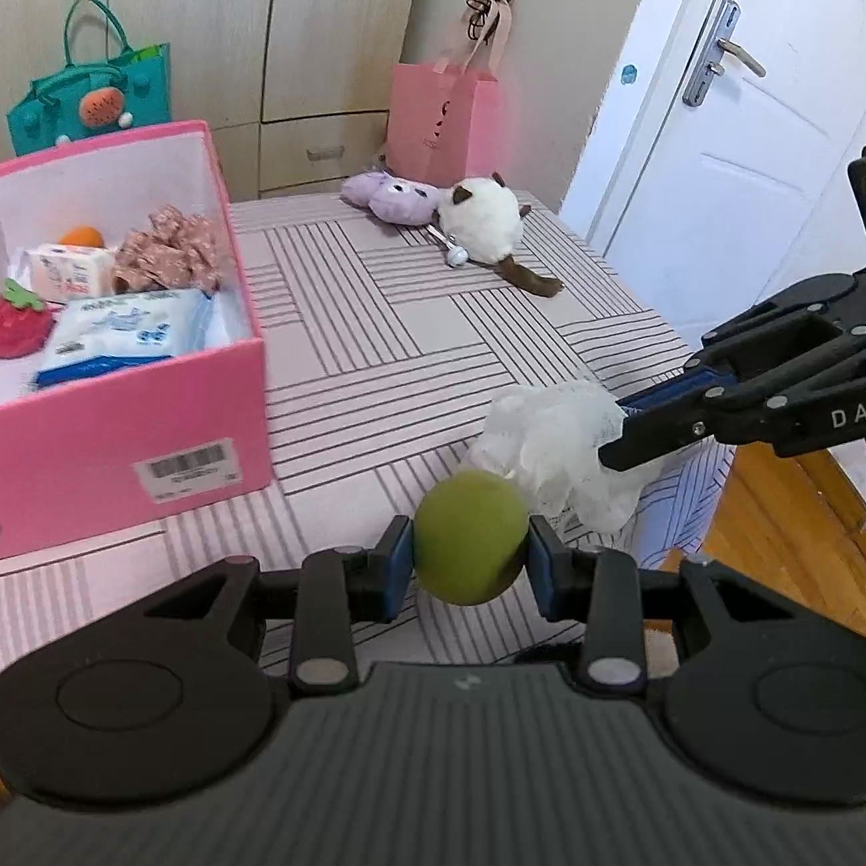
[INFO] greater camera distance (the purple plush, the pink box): purple plush
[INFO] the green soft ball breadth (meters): 0.031
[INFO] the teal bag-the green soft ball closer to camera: green soft ball
